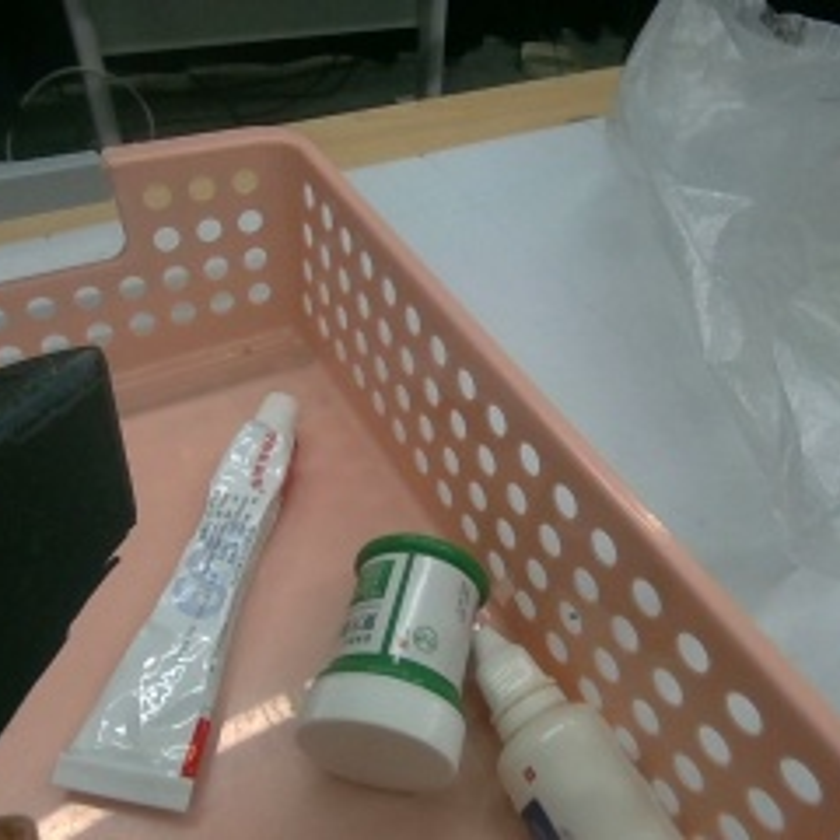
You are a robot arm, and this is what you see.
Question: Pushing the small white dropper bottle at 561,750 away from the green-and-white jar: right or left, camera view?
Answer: Right.

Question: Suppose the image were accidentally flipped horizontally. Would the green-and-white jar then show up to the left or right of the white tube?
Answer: Left.

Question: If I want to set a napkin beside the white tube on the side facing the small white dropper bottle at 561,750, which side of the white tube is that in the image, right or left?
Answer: Right.

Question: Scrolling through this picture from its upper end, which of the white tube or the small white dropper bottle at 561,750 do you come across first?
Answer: The white tube.

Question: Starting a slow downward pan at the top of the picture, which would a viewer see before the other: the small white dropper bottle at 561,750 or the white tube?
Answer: The white tube.

